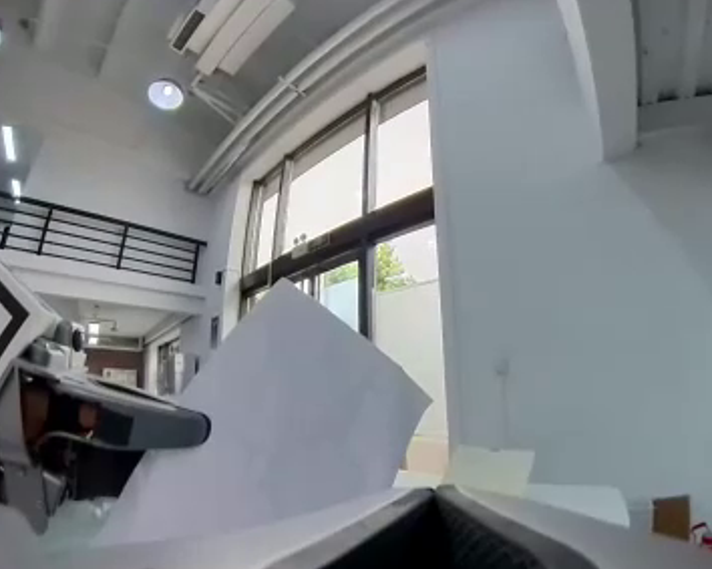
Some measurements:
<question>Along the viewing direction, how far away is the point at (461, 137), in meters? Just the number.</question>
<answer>2.17</answer>
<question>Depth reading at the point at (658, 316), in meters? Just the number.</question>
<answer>1.01</answer>
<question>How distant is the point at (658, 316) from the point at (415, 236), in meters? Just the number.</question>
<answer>1.97</answer>
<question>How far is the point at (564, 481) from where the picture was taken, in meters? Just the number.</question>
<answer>1.11</answer>
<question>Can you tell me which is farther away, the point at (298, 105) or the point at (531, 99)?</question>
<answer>point at (298, 105)</answer>
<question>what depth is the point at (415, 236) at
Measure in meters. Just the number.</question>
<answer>2.66</answer>
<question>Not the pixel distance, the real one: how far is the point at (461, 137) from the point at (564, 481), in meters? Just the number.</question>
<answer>2.42</answer>
